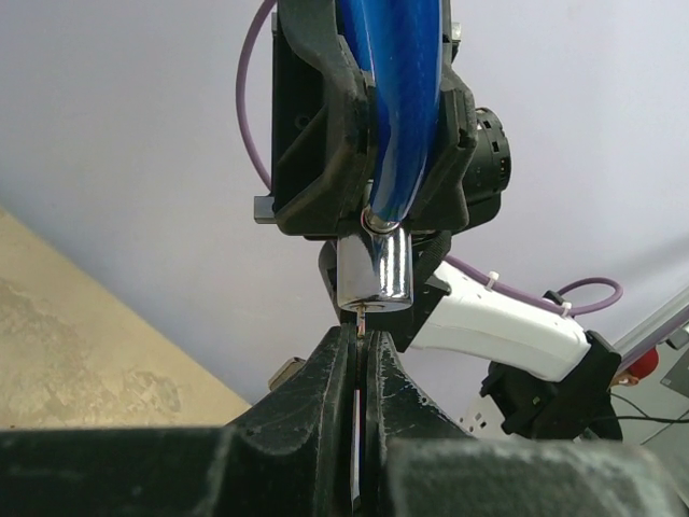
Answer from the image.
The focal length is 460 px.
Between the point at <141, 290> and the point at <422, 99>, the one that comes first in depth is the point at <422, 99>.
The Euclidean distance from the point at <549, 175> to the point at <23, 99> measures 75.4 centimetres.
Between the point at <402, 83> and the point at <549, 175>, the nearer to the camera turns out to be the point at <402, 83>.
The straight-line distance between the point at <413, 100> and the point at <523, 102> is 65.1 centimetres.
Between the point at <523, 102> and the point at <413, 100>, the greater distance from the camera belongs to the point at <523, 102>.
The point at <23, 99> has a depth from the camera of 66.4 centimetres.
